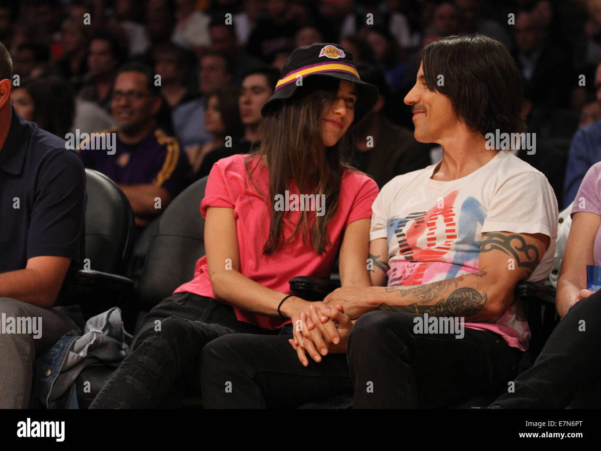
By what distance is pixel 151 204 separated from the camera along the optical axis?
7054mm

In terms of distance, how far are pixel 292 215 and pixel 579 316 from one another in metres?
1.32

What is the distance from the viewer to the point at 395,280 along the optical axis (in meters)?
4.26

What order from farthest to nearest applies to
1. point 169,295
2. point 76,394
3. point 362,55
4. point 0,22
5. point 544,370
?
1. point 0,22
2. point 362,55
3. point 169,295
4. point 76,394
5. point 544,370

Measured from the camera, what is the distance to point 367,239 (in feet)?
15.0

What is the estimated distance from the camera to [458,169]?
4.36 m

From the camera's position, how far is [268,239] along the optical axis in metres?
4.41

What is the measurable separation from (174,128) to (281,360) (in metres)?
6.07

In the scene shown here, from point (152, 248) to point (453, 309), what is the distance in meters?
1.55

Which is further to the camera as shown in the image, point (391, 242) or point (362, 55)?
point (362, 55)

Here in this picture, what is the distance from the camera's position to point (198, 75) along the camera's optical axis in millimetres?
10992

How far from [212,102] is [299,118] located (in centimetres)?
388

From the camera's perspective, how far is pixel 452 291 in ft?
12.5

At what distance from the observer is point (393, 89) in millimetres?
10383

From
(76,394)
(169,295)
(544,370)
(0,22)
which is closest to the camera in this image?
(544,370)

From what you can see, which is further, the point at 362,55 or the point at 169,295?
the point at 362,55

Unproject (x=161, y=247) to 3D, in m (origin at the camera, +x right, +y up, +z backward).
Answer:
(-0.47, -0.08, -5.00)

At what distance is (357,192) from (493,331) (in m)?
0.97

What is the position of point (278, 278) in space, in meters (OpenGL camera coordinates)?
(-0.07, -0.16, -4.43)

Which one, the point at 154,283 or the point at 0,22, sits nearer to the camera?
the point at 154,283

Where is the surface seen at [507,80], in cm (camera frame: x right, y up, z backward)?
(60, 42, -424)

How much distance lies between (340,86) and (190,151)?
426 cm

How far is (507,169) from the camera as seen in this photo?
411cm
